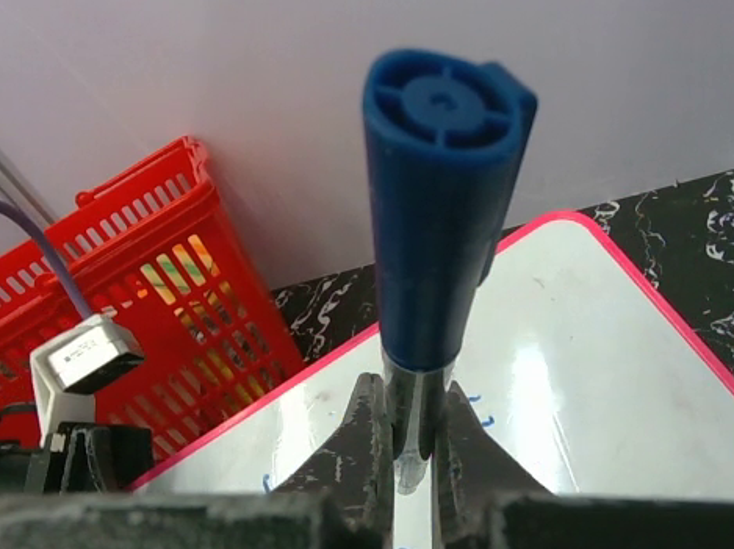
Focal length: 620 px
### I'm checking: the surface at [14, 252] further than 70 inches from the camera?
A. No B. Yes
A

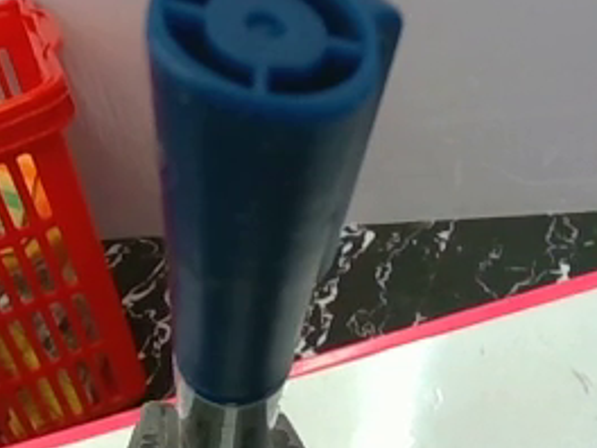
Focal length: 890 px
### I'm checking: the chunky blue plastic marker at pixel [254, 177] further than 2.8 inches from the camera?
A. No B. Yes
A

